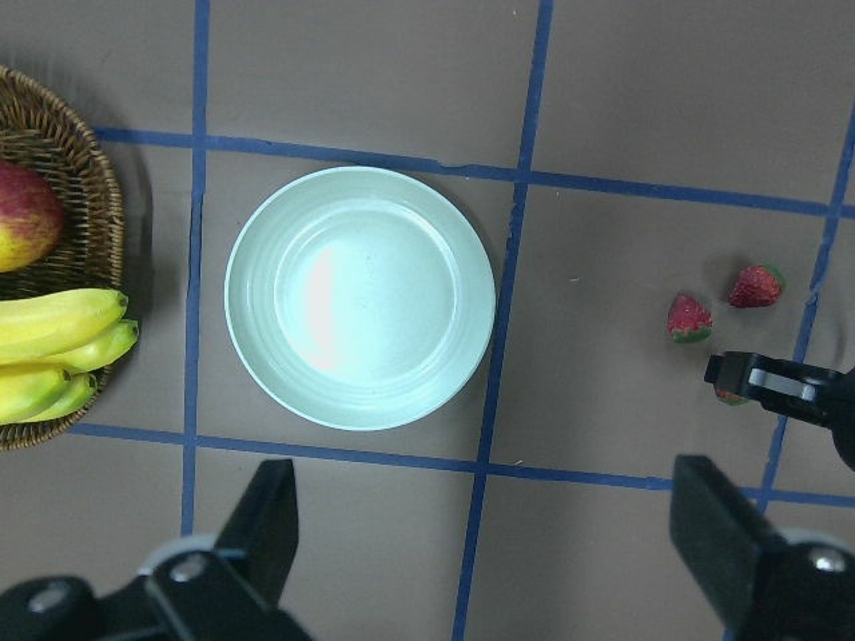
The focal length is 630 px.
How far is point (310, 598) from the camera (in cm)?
53.8
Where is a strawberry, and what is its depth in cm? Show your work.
Position in the image: (758, 287)
Endpoints: (755, 265), (757, 305)
Apparent size = √((757 − 755)² + (305 − 265)²) = 40 px
Real size ≈ 2.9 cm
Depth = focal length × real size / apparent size = 630 × 2.9 / 40 = 45.7 cm
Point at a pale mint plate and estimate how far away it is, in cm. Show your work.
Position in the image: (361, 293)
Endpoints: (225, 298), (494, 298)
Apparent size = 494 − 225 = 269 px
Real size ≈ 19.6 cm
Depth = focal length × real size / apparent size = 630 × 19.6 / 269 = 45.9 cm
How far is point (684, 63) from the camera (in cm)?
44.4
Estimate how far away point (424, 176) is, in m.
0.459
